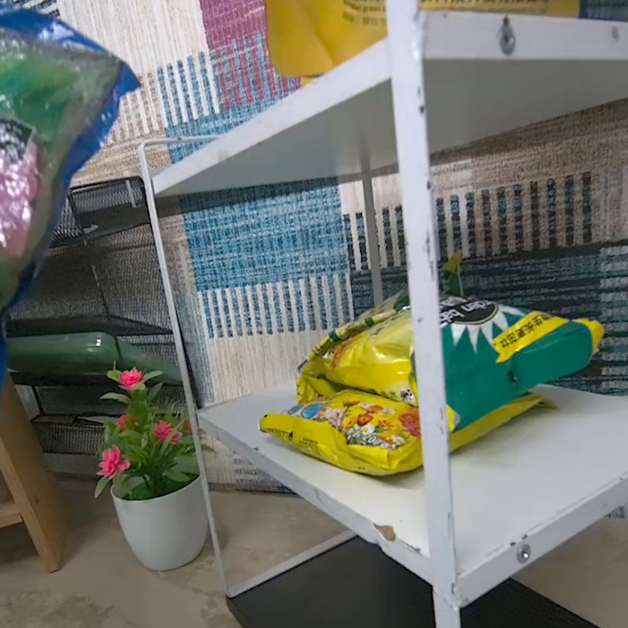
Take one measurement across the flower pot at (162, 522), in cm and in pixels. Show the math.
Real span ≈ 8.5 cm
Edge pixels: (124, 534), (206, 519)
Apparent span = √((206 − 124)² + (534 − 519)²) = 83 px
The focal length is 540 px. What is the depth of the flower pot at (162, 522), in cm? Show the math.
Distance = focal length × real span / apparent span = 540 × 8.5 / 83 = 55.3 cm
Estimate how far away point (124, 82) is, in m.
0.214
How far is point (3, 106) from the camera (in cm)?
18.0
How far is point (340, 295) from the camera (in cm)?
64.0
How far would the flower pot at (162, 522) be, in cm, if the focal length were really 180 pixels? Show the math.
Distance = focal length × real span / apparent span = 180 × 8.5 / 83 = 18.4 cm
